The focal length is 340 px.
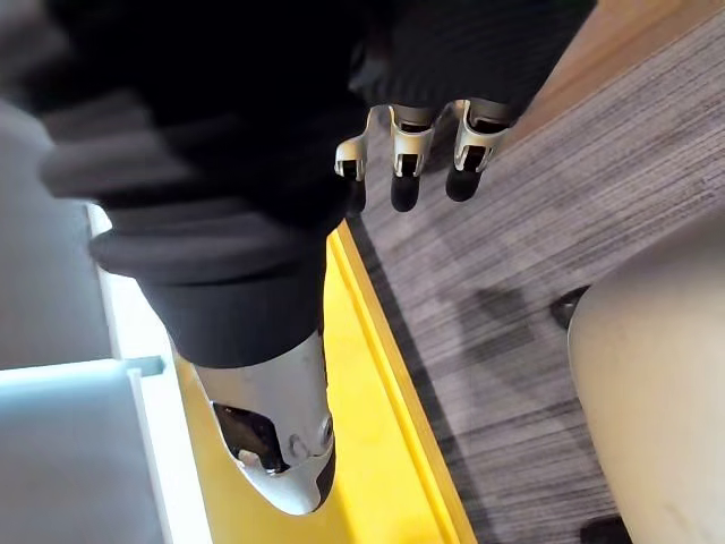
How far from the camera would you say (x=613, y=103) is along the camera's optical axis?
50.8cm

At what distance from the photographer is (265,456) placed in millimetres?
66

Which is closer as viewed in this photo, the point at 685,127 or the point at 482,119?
the point at 482,119

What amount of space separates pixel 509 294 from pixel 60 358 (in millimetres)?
1032

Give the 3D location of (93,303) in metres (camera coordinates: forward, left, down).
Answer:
(0.945, 0.726, 0.047)

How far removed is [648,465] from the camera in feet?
0.394

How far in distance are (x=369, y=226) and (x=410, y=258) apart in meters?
0.121

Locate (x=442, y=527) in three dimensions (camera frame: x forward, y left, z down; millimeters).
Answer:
(406, -103, 286)

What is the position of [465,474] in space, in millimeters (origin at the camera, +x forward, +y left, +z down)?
(604, -193, 331)

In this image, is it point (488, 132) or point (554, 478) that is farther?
point (554, 478)

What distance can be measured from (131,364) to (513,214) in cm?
103.4

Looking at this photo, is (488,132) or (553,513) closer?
(488,132)

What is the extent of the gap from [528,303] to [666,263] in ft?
1.565

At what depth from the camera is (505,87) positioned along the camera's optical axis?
69 mm

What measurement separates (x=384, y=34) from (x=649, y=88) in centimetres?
65.3

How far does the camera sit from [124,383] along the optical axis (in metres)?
0.903

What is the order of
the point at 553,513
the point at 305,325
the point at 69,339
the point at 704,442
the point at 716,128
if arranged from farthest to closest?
the point at 69,339, the point at 553,513, the point at 716,128, the point at 704,442, the point at 305,325

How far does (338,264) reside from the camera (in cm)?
51.3

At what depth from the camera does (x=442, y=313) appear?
2.107ft

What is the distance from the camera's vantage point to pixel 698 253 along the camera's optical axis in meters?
0.112

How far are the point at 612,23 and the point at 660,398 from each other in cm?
51.7

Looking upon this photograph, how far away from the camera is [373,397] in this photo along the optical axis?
1.515 feet

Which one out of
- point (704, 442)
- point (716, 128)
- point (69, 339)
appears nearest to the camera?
point (704, 442)
